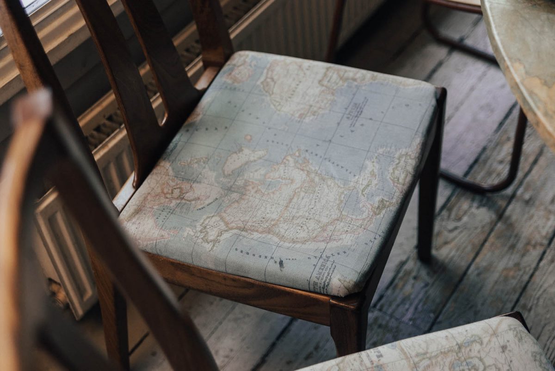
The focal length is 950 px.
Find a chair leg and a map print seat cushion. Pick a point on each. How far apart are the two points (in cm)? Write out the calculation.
Chair leg: pixel (430, 186), depth ≈ 182.8 cm
Map print seat cushion: pixel (286, 173), depth ≈ 154.1 cm
Offset across the image ≈ 28.1 cm
Depth offset = 182.8 − 154.1 = 28.7 cm
Total distance = √(offset across the image² + depth offset²) = √(28.1² + 28.7²) = 40.2 cm
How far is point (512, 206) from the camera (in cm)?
211.5
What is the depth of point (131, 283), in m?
1.012
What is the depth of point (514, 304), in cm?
191.7
